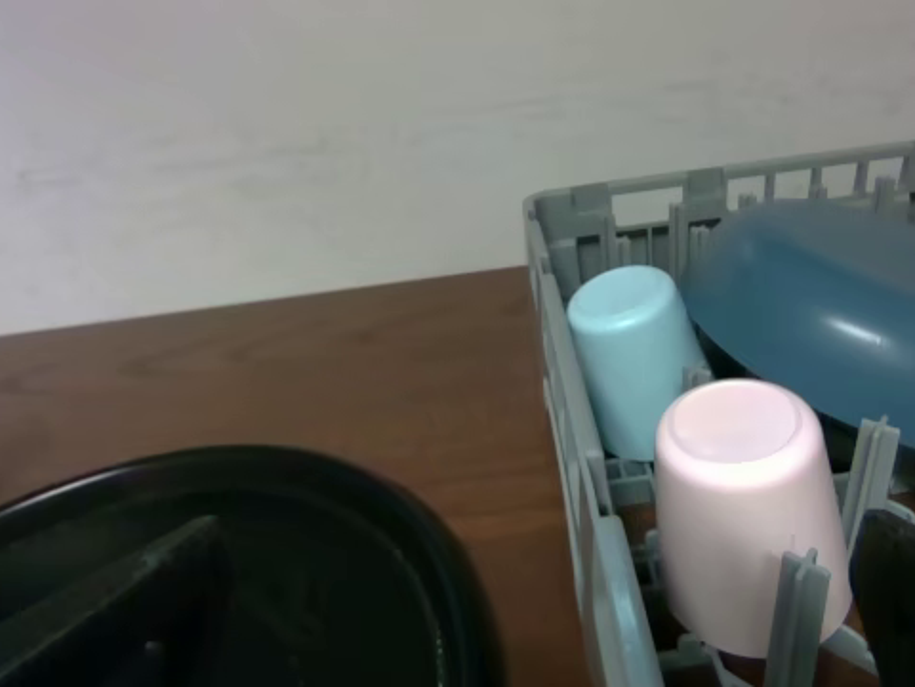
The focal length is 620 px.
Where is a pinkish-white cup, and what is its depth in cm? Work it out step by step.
Pixel: (748, 508)
Edge pixels: (659, 535), (835, 500)
Span in the image = sqrt((835 - 659)^2 + (535 - 500)^2) = 179 px
Real span: about 6.1 cm
Distance from the camera = focal length * real span / span in the image = 620 * 6.1 / 179 = 21.1 cm
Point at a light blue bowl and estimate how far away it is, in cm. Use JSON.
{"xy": [854, 306], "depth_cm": 26.2}
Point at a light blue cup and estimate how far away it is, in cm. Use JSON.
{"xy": [633, 340], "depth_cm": 29.7}
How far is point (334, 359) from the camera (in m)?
0.510
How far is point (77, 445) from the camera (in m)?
0.442
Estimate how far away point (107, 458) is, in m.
0.424
